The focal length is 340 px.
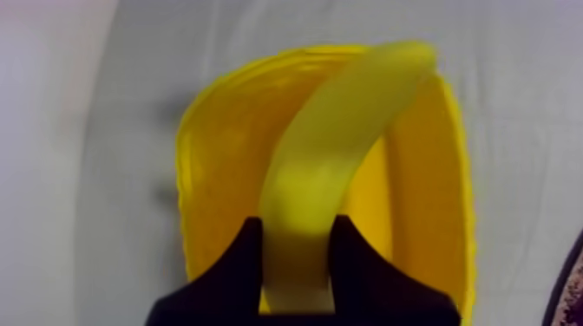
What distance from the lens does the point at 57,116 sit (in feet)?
1.256

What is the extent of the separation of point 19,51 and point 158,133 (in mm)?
225

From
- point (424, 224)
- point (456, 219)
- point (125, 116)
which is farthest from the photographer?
point (125, 116)

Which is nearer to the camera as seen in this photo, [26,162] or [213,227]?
[213,227]

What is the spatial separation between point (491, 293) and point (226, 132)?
298 mm

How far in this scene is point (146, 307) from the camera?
0.356 metres

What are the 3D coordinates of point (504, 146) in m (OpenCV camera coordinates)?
(0.218, -0.019, 0.293)

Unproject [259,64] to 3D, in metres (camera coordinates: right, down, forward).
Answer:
(-0.020, -0.066, 0.211)

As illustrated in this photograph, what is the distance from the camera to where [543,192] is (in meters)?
0.276

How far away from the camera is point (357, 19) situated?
34.5 cm

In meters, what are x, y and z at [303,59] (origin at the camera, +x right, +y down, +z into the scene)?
(0.008, -0.068, 0.208)

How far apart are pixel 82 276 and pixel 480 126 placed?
1.734 feet

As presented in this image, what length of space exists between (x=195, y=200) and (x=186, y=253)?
0.040m

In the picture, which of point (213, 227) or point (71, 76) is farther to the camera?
point (71, 76)

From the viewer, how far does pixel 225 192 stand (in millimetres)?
269

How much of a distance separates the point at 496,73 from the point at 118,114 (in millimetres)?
459

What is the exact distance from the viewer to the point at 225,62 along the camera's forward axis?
371 mm

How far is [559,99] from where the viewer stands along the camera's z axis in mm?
280

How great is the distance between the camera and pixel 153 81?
389 mm

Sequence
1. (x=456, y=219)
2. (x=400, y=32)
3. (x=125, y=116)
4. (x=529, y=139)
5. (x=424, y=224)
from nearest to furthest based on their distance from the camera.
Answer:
1. (x=456, y=219)
2. (x=424, y=224)
3. (x=529, y=139)
4. (x=400, y=32)
5. (x=125, y=116)

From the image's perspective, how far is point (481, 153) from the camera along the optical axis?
0.298 m

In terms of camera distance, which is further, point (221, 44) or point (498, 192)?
point (221, 44)

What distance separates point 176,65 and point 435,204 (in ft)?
1.082
